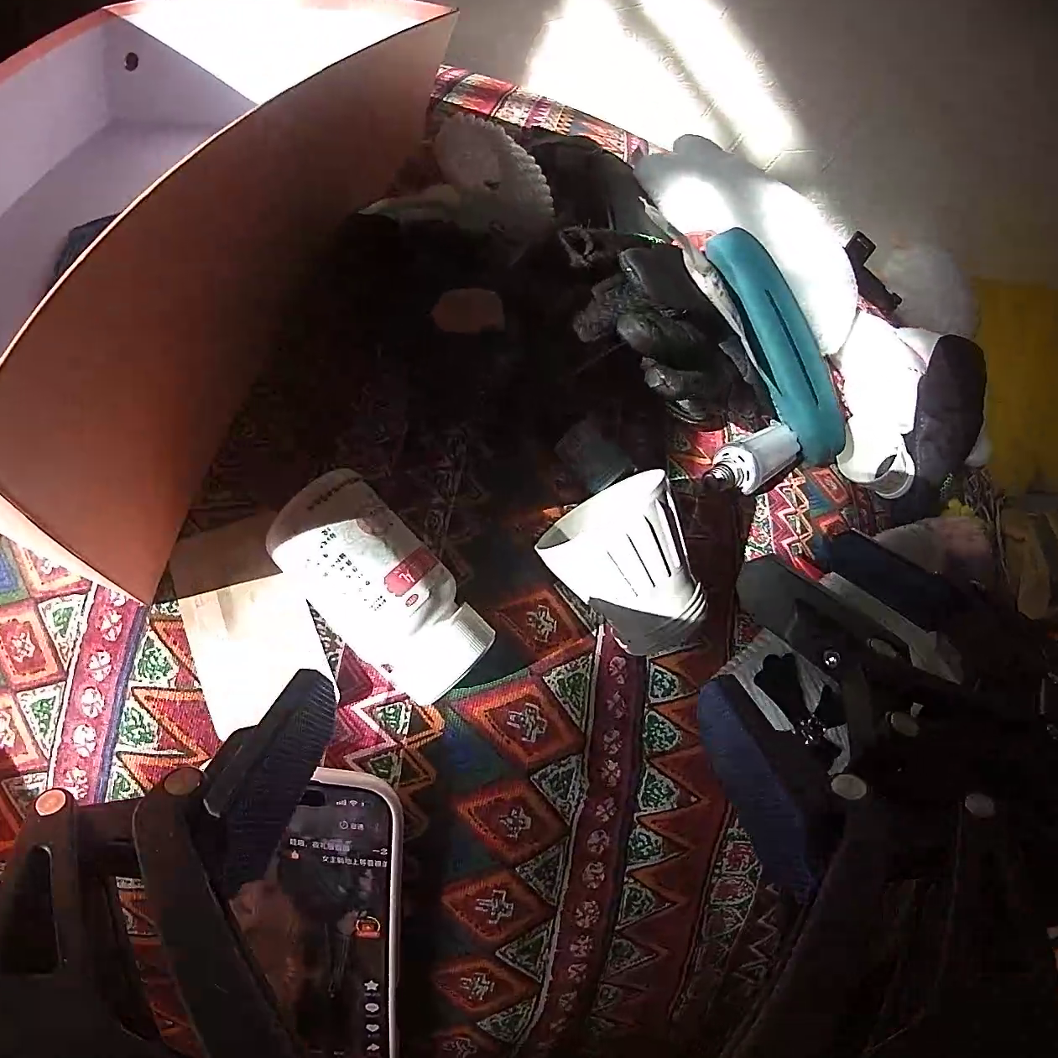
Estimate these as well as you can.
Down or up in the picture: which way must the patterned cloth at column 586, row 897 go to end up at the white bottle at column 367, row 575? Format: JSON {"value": "up"}
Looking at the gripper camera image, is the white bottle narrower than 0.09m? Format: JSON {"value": true}
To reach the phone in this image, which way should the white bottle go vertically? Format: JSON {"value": "down"}
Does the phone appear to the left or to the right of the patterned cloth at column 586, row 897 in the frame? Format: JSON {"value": "left"}
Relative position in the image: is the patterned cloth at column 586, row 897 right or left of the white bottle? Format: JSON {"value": "right"}
